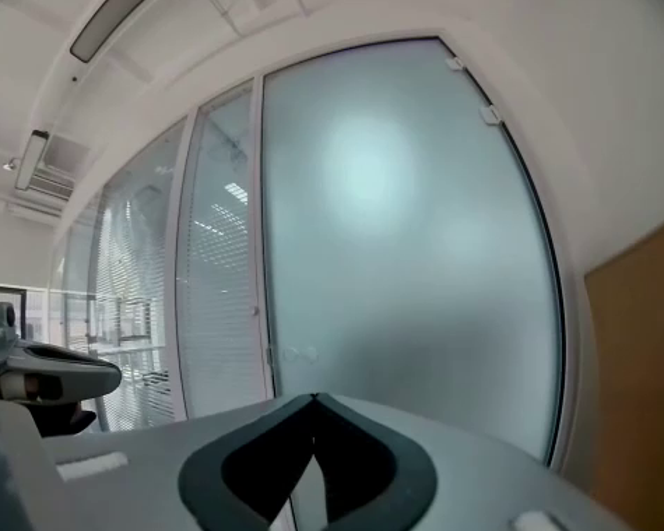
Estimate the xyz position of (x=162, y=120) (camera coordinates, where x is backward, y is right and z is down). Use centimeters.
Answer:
(-101.9, -107.9, -99.5)

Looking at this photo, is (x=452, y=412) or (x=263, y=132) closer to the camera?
(x=452, y=412)

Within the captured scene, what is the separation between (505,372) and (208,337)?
0.921 meters

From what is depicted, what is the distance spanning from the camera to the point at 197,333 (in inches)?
25.87

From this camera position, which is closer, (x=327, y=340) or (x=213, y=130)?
(x=327, y=340)

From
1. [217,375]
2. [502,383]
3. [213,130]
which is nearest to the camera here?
[502,383]

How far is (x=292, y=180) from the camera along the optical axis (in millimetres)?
683

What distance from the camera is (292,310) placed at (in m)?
0.596

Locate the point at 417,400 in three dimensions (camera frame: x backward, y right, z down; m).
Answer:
(-0.464, 0.229, 0.345)

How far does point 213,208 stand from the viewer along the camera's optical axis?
73.7 cm

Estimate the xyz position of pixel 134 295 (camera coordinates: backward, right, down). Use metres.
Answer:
(-0.776, -0.955, 0.119)

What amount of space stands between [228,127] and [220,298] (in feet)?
2.488

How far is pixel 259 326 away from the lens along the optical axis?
58.6 cm

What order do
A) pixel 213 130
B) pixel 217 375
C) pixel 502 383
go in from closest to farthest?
1. pixel 502 383
2. pixel 217 375
3. pixel 213 130

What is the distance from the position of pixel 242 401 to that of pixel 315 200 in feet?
2.268

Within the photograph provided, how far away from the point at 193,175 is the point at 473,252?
1.096 metres

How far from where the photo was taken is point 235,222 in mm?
691

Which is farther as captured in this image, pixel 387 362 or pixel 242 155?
pixel 242 155

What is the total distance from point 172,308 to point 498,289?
1.078 meters

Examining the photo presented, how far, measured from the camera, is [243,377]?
578 mm

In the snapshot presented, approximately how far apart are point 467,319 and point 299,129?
0.827 m

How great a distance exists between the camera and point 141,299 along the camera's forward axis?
75.6cm

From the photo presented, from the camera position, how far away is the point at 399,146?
0.617 m
